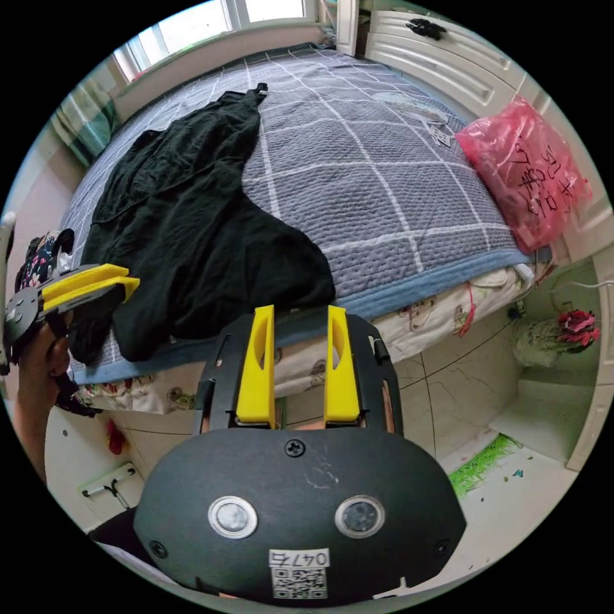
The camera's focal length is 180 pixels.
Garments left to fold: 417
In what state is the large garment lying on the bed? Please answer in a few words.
Spread out, not folded

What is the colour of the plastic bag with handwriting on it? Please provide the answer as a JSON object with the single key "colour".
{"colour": "pink"}

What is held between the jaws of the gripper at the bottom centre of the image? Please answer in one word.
Nothing

Camera distance of the spot at (x=345, y=412)? [inches] Leave out the unit.
2.4

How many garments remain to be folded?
There are 417 garments left to fold.

In this picture, how far from the camera is the dress at (x=192, y=243)? [inches] Leave out the unit.
7.7

